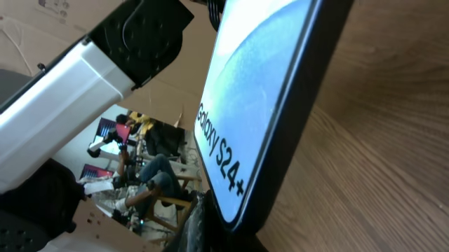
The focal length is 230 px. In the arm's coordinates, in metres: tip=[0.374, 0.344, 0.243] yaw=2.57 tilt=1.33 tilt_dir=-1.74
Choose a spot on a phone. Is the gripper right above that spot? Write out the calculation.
Phone: at (263, 98)
Spot straight below the gripper: below the image
Gap right in the image ≈ 0.055 m
Gap up in the image ≈ 0.005 m
Image right, in the arm's axes = (cos(yaw), sin(yaw)) = (cos(2.57), sin(2.57)) = (-0.841, 0.541)
Image up, in the arm's axes = (-sin(yaw), cos(yaw)) = (-0.541, -0.841)
Move = gap right * image right + gap up * image up = 0.055 * (-0.841, 0.541) + 0.005 * (-0.541, -0.841) = (-0.049, 0.026) m
Goal = tip + move = (0.374, 0.344) + (-0.049, 0.026) = (0.325, 0.370) m
Distance to move = sqrt((-0.049)^2 + 0.026^2) = 0.055 m
Lined up (within 0.02 m)? 0.055 >= 0.02, so no
